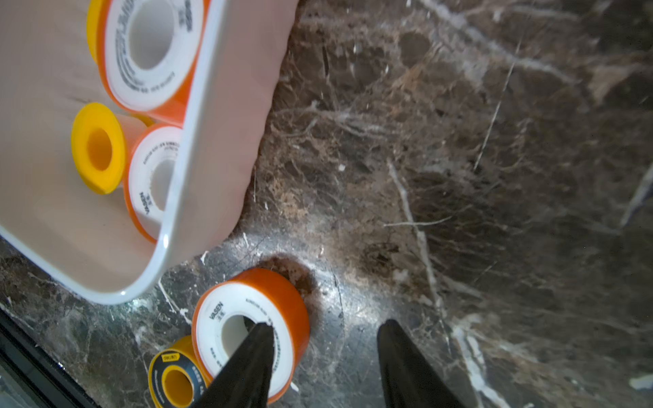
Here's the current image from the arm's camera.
With the gripper as reference, the white storage box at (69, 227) sits to the left.
With the gripper as reference, the orange-white spool at (148, 33) sits to the left.
With the gripper as reference, the sealing tape spool at (259, 296) sits to the left.
With the gripper as reference, the yellow spool at (105, 133) sits to the left.
In the pointing direction, the distance still to close between the jaws and the white storage box is 0.06 meters.
In the pointing direction, the distance still to close between the jaws and the orange-white spool at (148, 33) is 0.07 meters.
Counting only the direction the gripper points, the sealing tape spool at (259, 296) is ahead of the jaw tips by 0.03 meters.
According to the wrist camera, the orange-white spool at (148, 33) sits relative to the claw's center line at 0.11 meters up.
